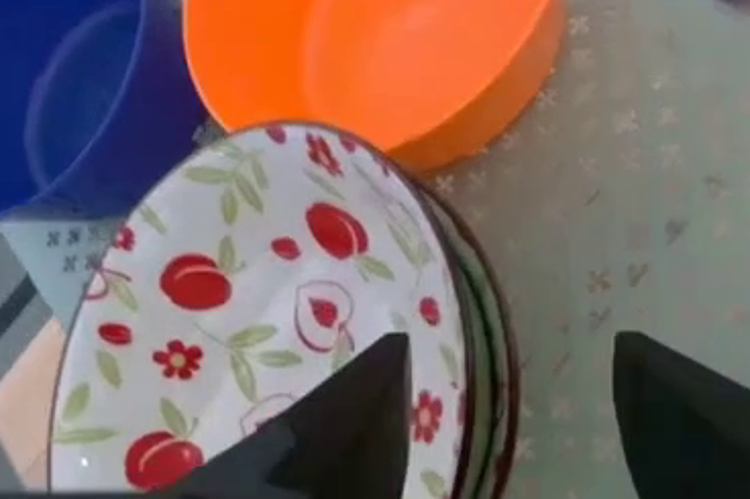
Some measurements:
> camera-relative depth of the raised pale green platform located at (698, 145) versus the blue bowl located at (35, 64): farther or closer?
[1] closer [2] farther
[1]
> Which way, left or right, should the blue bowl located at (35, 64) be dragged across the image to reach the orange bowl located at (380, 1)?
[1] left [2] right
[2]
> Toward which side of the frame must the raised pale green platform located at (698, 145) be moved to get to the orange bowl located at (380, 1)? Select left or right.
[1] right [2] left
[2]
> Looking at the frame, which way is the orange bowl located at (380, 1) from the raised pale green platform located at (698, 145), up or down?
[1] up [2] down
[1]
> To get the blue bowl located at (35, 64) onto the raised pale green platform located at (698, 145), is the required image direction down or up?
[1] down [2] up
[1]
